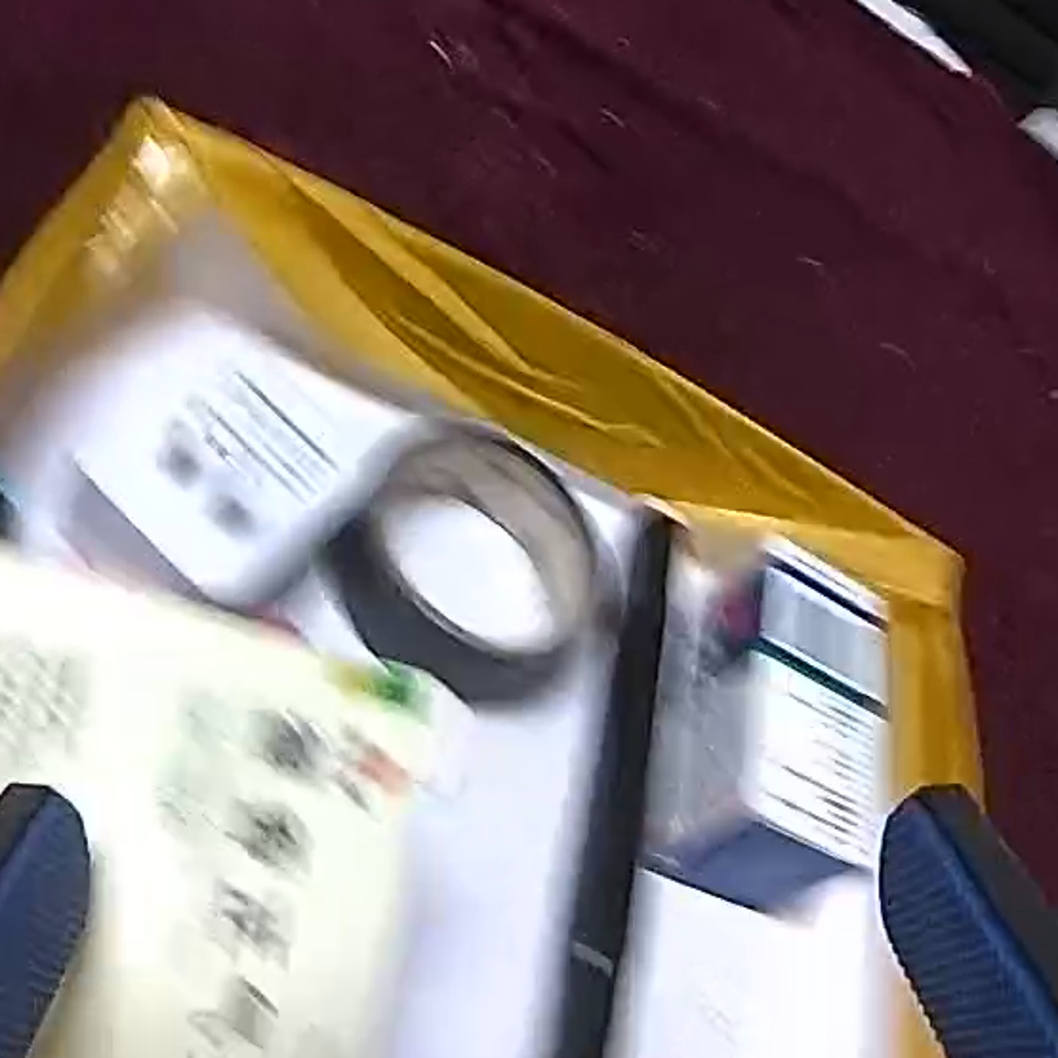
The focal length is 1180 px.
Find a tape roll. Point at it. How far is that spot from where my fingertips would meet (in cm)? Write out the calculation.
Where the fingertips would meet: pixel (485, 784), depth: about 13.1 cm
Tape roll: pixel (475, 466), depth: about 25.6 cm
Ahead = object depth - fingertip depth = 25.6 - 13.1 = 12.5 cm
Right of the fingertips: about -0.2 cm
Down from the fingertips: about -3.8 cm
Total distance = sqrt(ahead^2 + right^2 + down^2) = sqrt(12.5^2 + (-0.2)^2 + (-3.8)^2) = 13.1 cm
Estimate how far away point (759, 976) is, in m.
0.236
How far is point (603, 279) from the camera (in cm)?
35.1
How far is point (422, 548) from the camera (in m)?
0.248
